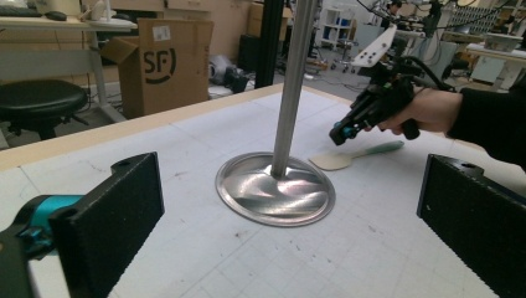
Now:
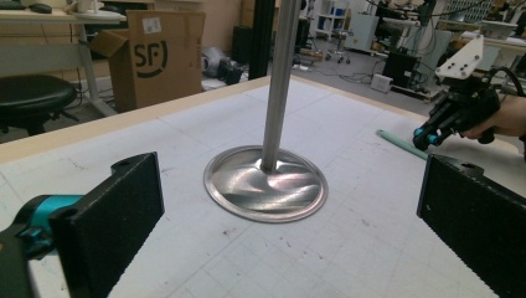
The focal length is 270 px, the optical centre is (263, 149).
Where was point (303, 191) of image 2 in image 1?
[311, 197]
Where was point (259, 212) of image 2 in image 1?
[269, 216]
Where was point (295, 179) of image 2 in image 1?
[304, 185]
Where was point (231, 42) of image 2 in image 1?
[237, 51]
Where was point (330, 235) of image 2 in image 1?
[338, 240]
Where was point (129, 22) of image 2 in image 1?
[140, 30]
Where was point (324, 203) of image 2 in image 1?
[332, 209]
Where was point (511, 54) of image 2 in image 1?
[516, 66]
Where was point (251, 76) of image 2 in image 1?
[257, 84]
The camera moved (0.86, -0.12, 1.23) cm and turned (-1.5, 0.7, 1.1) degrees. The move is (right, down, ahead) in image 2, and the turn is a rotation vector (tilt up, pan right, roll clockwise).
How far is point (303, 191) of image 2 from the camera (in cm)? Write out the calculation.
Same point in image 1: (311, 197)
Lens distortion: small
Corrected for the turn = (311, 197) rotated by (1.5, -0.7, -1.1) degrees = (308, 189)
Parallax in x = 308 - 303 = 5 px, too small to triangulate
Depth ≈ 31.1 cm
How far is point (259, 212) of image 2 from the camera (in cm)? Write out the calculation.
Same point in image 1: (269, 216)
Lens distortion: small
Corrected for the turn = (269, 216) rotated by (1.5, -0.7, -1.1) degrees = (267, 208)
Parallax in x = 267 - 259 = 8 px, too small to triangulate
Depth ≈ 27.6 cm
